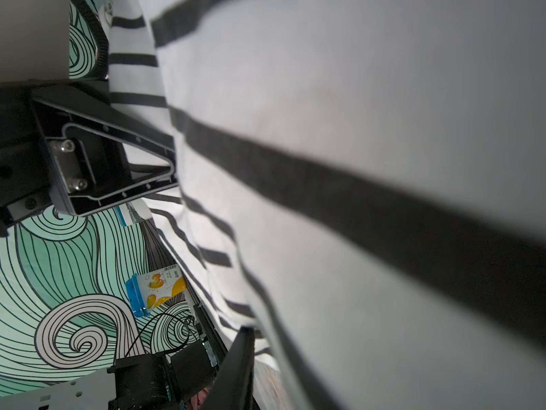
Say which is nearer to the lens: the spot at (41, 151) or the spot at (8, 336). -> The spot at (41, 151).
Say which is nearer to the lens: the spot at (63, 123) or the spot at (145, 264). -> The spot at (63, 123).
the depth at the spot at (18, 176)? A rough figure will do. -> Roughly 123 mm.
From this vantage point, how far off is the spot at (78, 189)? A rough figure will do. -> Roughly 134 mm.
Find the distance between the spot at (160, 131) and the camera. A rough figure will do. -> Roughly 132 mm.
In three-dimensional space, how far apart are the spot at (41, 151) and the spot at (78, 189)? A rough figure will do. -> Roughly 25 mm.
